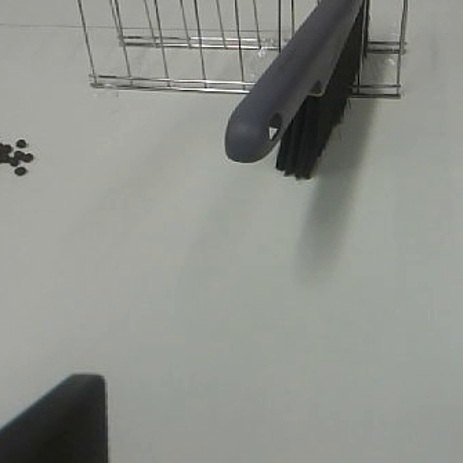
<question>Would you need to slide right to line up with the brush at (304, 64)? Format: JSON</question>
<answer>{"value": true}</answer>
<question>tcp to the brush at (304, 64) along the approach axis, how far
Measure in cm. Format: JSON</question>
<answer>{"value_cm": 37.8}</answer>
